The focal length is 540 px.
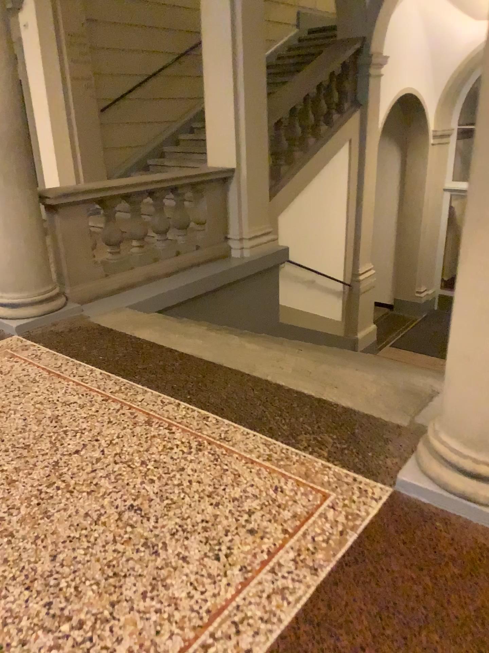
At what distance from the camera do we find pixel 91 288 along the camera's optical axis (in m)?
4.35

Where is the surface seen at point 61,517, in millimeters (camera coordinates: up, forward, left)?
(-743, 2023, 684)

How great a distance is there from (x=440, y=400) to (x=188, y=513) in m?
1.04

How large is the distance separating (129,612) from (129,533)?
0.33 m

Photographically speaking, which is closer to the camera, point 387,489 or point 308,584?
point 308,584

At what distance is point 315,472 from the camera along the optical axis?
7.30 ft

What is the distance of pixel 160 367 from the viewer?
320 centimetres

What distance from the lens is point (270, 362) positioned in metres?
3.22

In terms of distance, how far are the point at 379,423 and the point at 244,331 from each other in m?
1.91

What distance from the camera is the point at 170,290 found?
185 inches

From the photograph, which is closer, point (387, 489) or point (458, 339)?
point (458, 339)

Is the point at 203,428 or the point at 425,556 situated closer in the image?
the point at 425,556

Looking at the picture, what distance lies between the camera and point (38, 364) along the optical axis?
3275 millimetres

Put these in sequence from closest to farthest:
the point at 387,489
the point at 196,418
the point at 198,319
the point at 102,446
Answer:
the point at 387,489, the point at 102,446, the point at 196,418, the point at 198,319

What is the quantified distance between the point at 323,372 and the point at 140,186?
2387mm

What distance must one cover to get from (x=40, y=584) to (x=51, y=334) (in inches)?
87.5

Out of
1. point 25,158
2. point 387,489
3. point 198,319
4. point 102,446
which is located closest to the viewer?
point 387,489

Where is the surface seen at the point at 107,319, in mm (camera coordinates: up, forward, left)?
(4, 3975, 1006)

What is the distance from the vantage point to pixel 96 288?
4.38m

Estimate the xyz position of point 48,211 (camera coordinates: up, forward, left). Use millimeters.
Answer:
(792, 3975, 1438)

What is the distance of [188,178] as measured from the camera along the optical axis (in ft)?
15.8

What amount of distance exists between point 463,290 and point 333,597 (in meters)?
1.10

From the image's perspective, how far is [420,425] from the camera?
8.23 feet
